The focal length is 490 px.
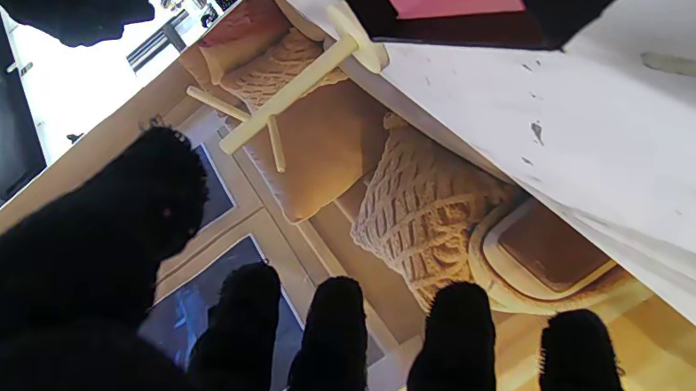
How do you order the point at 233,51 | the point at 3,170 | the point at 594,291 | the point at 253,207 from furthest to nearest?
the point at 3,170, the point at 233,51, the point at 253,207, the point at 594,291

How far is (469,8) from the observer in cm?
17.4

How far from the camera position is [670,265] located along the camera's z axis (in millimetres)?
313

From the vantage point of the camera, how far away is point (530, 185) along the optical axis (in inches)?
15.86

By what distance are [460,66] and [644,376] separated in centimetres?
29.4

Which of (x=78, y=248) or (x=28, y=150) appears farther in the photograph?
(x=28, y=150)

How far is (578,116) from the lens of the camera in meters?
0.286

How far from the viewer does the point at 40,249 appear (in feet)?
0.188

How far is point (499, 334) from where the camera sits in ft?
1.560

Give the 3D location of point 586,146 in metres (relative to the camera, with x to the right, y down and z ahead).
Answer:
(0.135, -0.028, 0.299)

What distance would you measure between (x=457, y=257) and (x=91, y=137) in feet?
2.711

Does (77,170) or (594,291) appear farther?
(77,170)

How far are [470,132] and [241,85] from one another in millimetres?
608

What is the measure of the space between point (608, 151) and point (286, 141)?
53.3cm

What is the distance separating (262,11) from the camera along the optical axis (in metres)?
0.986

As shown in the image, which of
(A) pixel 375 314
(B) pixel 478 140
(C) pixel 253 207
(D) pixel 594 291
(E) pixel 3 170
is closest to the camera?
(B) pixel 478 140

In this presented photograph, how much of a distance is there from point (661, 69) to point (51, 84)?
464.2 centimetres

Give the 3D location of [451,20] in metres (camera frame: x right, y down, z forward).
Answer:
(0.036, -0.062, 0.179)

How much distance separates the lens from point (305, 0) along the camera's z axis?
0.547 metres

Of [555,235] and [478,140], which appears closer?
[478,140]

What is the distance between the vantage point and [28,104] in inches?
147.27

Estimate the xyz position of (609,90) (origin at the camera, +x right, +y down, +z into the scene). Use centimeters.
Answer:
(12.5, -5.1, 25.2)

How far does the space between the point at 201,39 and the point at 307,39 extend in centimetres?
23.6
